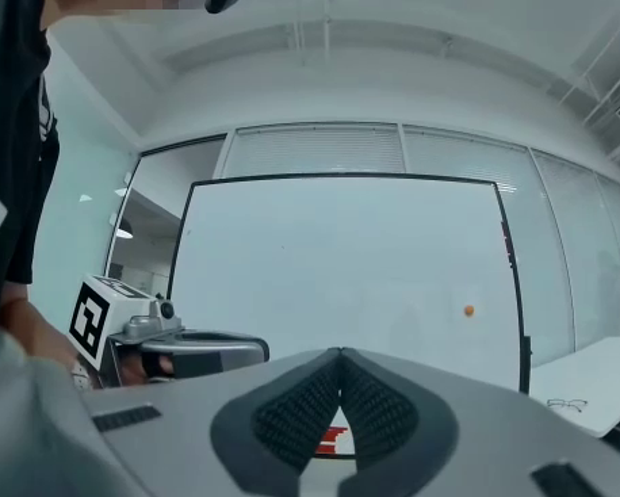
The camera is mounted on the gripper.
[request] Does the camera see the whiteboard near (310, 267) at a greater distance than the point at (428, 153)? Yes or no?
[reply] No
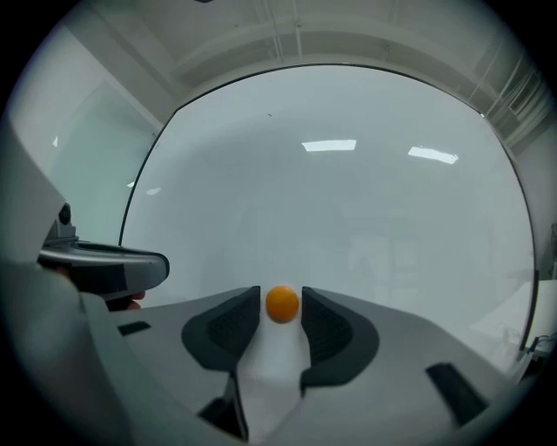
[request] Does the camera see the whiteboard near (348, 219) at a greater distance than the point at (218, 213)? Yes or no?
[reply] No
